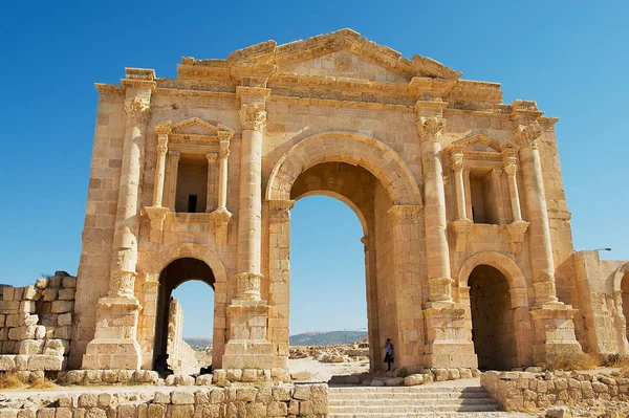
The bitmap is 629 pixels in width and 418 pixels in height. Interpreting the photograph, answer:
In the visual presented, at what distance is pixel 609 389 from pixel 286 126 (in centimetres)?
1106

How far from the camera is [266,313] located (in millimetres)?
14688

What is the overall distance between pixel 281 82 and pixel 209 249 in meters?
5.80

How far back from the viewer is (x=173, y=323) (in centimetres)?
2273

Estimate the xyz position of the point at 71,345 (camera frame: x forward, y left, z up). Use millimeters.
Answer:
(14438, 6425, -3608)

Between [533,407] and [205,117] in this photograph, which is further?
[205,117]

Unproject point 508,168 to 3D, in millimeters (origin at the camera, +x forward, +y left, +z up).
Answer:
(17641, -6291, 1323)

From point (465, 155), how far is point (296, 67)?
6205 mm

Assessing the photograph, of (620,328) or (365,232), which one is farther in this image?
(365,232)

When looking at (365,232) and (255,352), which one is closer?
(255,352)

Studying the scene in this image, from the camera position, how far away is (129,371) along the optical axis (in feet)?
44.6

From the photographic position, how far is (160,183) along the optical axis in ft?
51.2

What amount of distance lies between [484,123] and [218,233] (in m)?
9.62

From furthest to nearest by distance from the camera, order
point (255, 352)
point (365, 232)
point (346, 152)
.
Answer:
point (365, 232), point (346, 152), point (255, 352)

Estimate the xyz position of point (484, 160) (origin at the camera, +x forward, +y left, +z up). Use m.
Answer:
(17.92, -5.60, 1.58)

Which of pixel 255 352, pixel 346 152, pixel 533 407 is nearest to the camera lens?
pixel 533 407

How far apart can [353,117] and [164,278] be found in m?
8.41

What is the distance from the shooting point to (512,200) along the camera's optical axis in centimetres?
1742

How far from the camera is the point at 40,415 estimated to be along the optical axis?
31.4ft

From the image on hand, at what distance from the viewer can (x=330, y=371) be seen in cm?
2372

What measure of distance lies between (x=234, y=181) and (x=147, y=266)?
3.47 m

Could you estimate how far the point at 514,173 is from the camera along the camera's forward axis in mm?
17625

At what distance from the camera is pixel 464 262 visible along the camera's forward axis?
1659 centimetres
